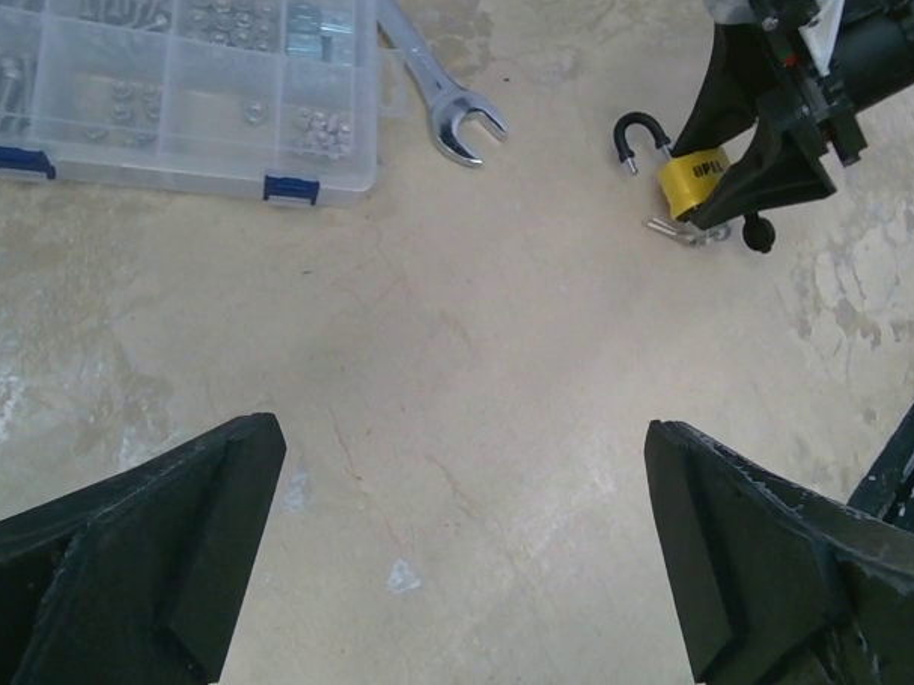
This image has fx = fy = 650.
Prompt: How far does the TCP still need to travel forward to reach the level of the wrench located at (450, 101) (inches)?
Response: About 11.5 in, forward only.

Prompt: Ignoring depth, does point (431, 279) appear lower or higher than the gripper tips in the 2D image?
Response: Point (431, 279) is higher in the 2D image.

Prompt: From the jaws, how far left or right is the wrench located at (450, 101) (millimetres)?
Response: Probably 19 mm left.

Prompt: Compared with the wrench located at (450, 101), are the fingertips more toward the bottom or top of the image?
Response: The fingertips are closer to the bottom edge than the wrench located at (450, 101).

